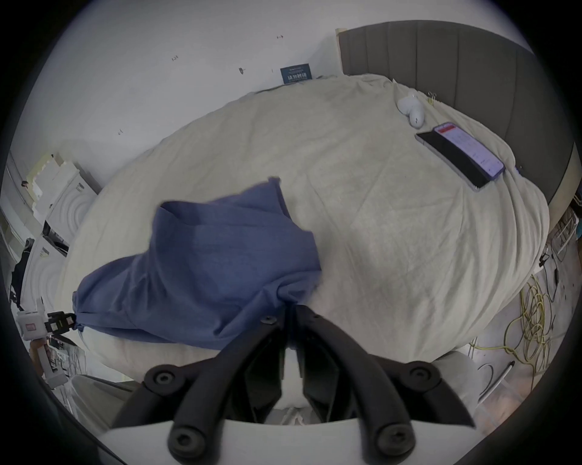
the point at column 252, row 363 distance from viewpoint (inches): 2
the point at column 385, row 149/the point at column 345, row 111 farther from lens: point at column 345, row 111
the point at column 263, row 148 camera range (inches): 11
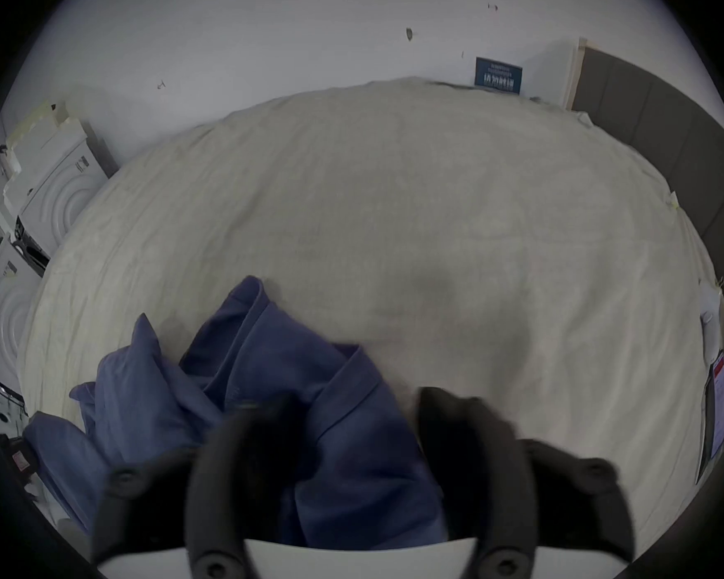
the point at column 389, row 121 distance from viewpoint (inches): 12
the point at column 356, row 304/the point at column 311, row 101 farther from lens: point at column 311, row 101
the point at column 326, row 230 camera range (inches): 7
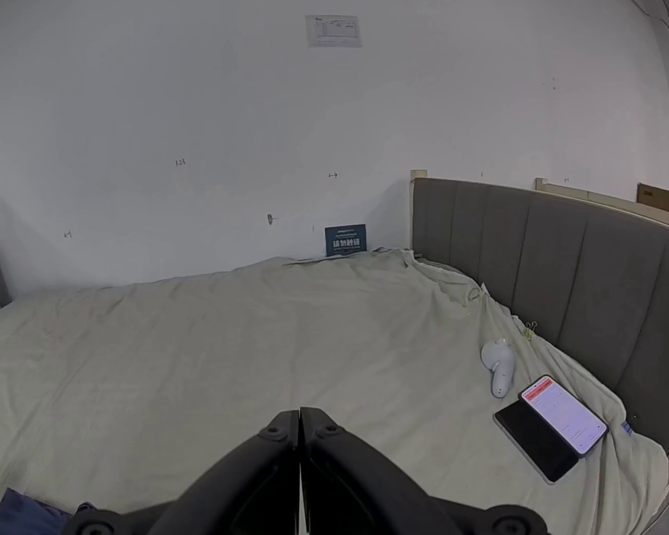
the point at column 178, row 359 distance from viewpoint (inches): 21
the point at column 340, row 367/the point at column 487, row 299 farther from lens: point at column 487, row 299
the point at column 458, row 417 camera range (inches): 15
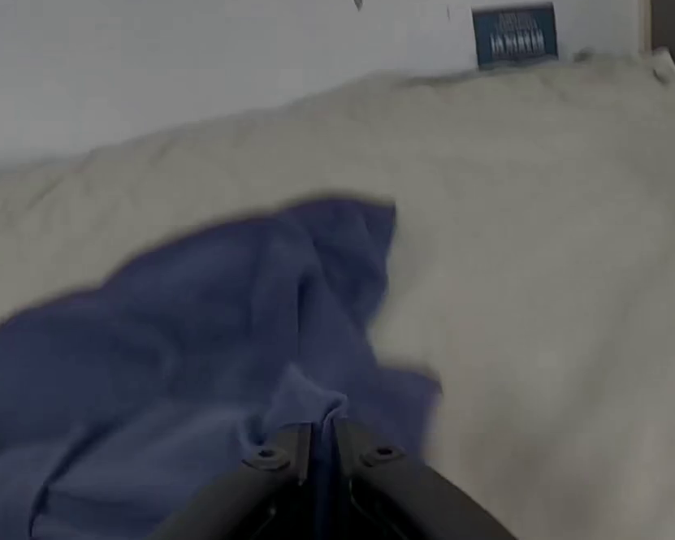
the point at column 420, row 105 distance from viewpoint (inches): 26
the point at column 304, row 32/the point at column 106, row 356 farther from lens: point at column 304, row 32
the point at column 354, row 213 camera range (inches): 14
